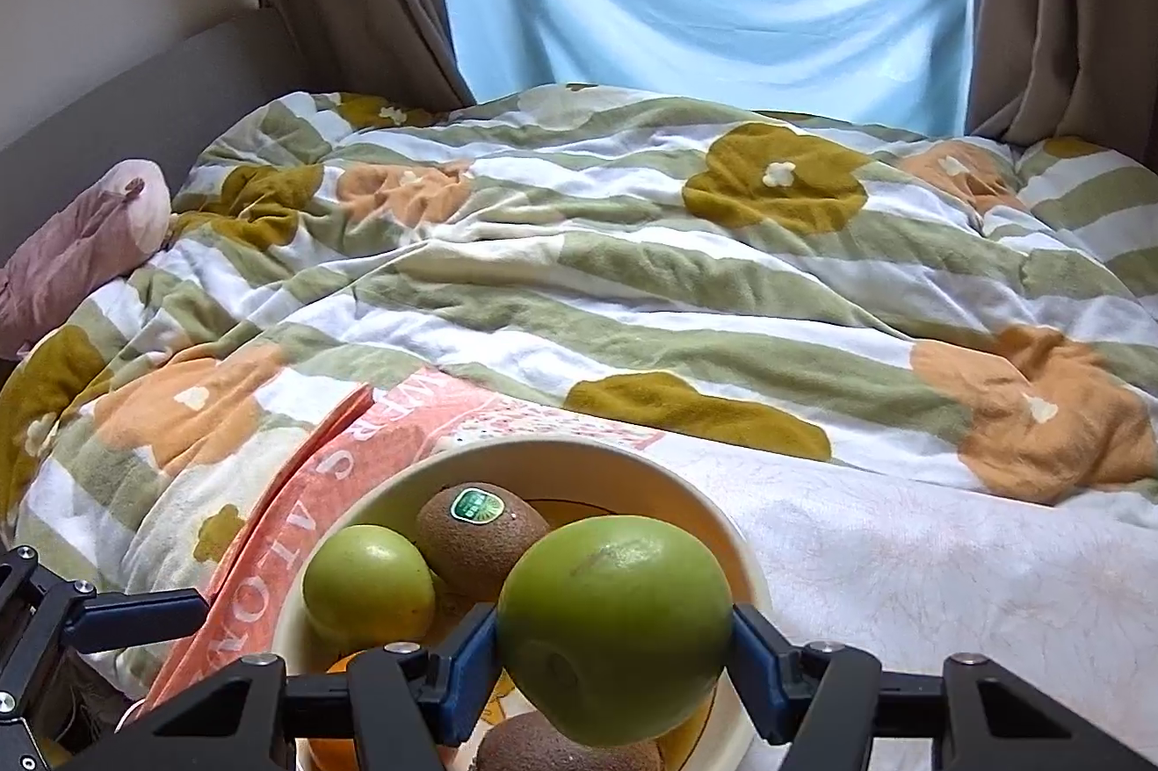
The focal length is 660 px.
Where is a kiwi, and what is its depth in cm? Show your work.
Position in the image: (474, 529)
Endpoints: (440, 576), (507, 491)
Span in pixels = √((507 − 440)² + (576 − 491)²) = 108 px
True span ≈ 4.5 cm
Depth = focal length × true span ÷ span in pixels = 660 × 4.5 ÷ 108 = 27.5 cm
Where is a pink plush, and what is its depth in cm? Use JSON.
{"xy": [113, 225], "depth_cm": 73.9}
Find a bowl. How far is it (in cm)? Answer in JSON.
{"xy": [572, 479], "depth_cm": 29.9}
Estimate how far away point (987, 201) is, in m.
0.82
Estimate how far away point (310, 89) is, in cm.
128.6
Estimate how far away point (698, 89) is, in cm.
126.1
